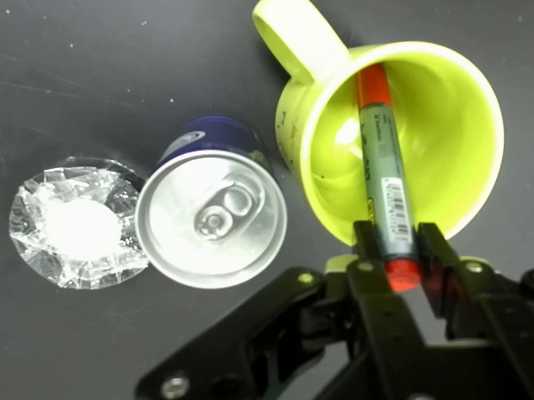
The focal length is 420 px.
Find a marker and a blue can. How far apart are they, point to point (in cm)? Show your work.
Marker: at (387, 195), depth ≈ 16.6 cm
Blue can: at (212, 207), depth ≈ 14.7 cm
Difference in the image plane ≈ 6.4 cm
Depth difference = 16.6 - 14.7 = 1.9 cm
Distance = sqrt(difference in the image plane^2 + depth difference^2) = sqrt(6.4^2 + 1.9^2) = 6.7 cm
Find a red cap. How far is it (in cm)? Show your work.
Location: (402, 267)
Edge pixels: (399, 259), (408, 289)
Size in pixels = sqrt((408 - 399)^2 + (289 - 259)^2) = 31 px
Real size ≈ 1.2 cm
Distance = focal length * real size / size in pixels = 420 * 1.2 / 31 = 16.3 cm
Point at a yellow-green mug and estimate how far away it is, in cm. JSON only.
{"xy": [448, 116], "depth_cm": 19.7}
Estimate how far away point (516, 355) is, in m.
0.08
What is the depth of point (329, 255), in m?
0.28
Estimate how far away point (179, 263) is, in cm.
15.1
